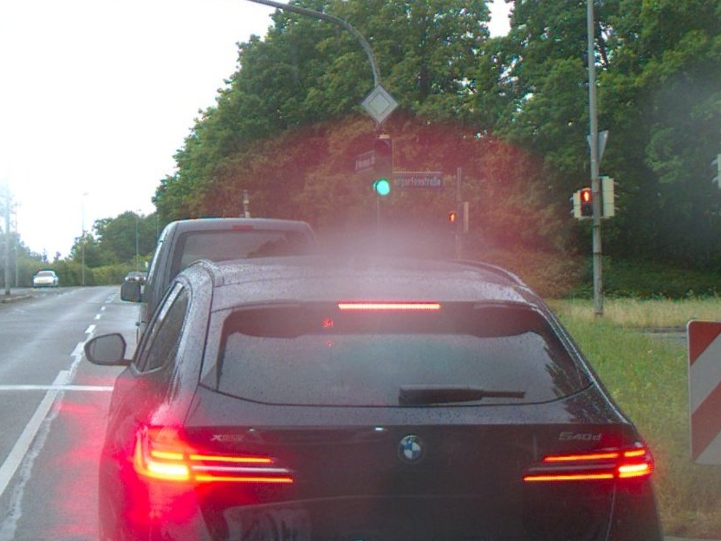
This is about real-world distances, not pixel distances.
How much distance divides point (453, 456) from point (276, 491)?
0.54m

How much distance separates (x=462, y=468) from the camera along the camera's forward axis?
423 cm

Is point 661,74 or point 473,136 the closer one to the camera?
point 661,74

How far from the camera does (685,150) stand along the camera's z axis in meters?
45.6

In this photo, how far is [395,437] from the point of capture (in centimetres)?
421

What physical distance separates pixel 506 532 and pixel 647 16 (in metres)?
43.3

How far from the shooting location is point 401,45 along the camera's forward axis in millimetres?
59751

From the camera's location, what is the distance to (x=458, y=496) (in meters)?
4.19

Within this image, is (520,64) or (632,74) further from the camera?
(520,64)

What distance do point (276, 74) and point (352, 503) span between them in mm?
63508

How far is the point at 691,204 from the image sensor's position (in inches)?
2059

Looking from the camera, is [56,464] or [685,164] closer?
[56,464]

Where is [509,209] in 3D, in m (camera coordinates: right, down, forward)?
(5.24, -2.06, 50.55)

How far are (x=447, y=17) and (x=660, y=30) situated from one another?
14893 millimetres

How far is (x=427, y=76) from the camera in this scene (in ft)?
202

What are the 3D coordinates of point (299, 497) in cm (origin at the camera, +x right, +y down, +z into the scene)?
(-18, 65, 420)

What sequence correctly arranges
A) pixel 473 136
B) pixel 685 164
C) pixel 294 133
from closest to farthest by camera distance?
1. pixel 685 164
2. pixel 473 136
3. pixel 294 133

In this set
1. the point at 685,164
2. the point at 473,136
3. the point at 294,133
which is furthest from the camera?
the point at 294,133

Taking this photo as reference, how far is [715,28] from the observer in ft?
151

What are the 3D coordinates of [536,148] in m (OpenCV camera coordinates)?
(6.21, -4.13, 50.80)

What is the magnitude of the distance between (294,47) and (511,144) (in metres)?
19.0

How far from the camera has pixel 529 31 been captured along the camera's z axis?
53703mm

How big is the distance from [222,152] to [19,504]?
64.0 m
